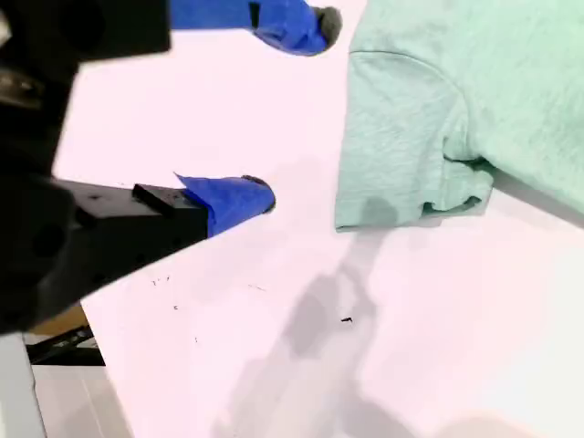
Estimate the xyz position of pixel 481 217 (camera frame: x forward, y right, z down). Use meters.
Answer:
(0.116, 0.061, -0.002)

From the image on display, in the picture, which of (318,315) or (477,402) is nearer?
(477,402)

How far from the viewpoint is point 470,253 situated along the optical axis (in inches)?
4.57

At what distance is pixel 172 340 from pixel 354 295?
120mm

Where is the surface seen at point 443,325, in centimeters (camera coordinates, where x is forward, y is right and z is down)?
(11.6, 4.9, 3.3)

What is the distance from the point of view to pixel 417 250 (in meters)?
0.128

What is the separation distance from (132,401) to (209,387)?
6.9cm

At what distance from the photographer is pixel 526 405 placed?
0.098 metres

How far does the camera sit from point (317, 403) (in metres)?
0.139

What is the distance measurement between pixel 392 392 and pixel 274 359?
2.19 inches

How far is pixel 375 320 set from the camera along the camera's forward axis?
13.2cm

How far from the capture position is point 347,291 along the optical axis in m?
0.142

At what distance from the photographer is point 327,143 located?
0.162 m

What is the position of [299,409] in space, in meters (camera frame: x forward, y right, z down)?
(0.144, 0.002, 0.074)

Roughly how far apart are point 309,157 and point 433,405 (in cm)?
11.0

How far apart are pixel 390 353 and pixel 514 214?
6.1 cm

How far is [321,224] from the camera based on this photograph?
0.512 ft

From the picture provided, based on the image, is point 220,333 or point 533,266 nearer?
point 533,266

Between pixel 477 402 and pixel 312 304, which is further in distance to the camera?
pixel 312 304

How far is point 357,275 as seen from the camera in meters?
0.141

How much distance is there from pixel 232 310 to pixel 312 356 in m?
0.053
